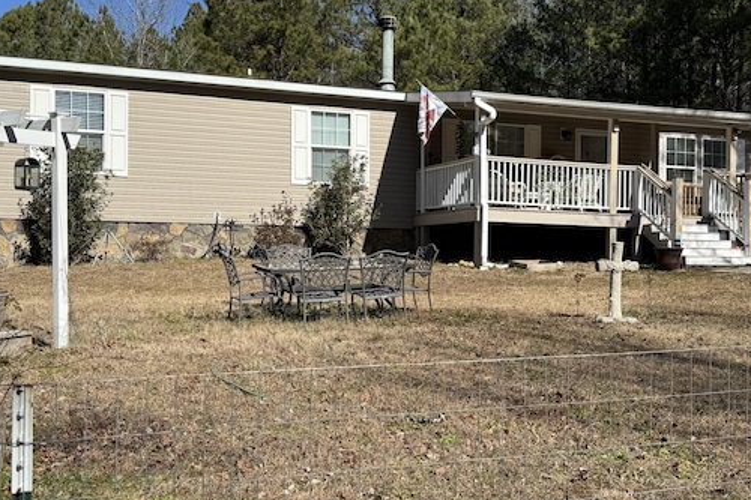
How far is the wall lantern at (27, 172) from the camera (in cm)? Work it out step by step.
Endpoints: (27, 157), (27, 191)
Actual size ≈ 34.1 cm
Size in the image = 191 - 157 = 34 px
Focal length ≈ 810 px
Distance = focal length · actual size / size in the image = 810 · 34.1 / 34 = 812.4 cm
